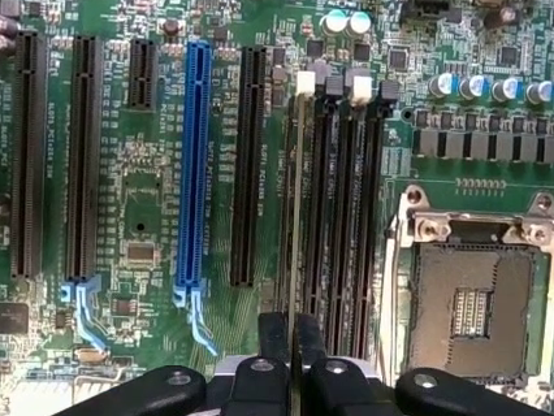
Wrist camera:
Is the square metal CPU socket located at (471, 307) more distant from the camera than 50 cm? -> No.
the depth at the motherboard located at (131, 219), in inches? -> 7.6 in.
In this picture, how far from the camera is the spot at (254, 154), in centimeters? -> 19.0 cm.
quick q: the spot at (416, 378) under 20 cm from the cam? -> Yes.
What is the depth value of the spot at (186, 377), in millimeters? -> 104 mm.
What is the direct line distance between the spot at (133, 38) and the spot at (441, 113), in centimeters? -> 12.4 cm.
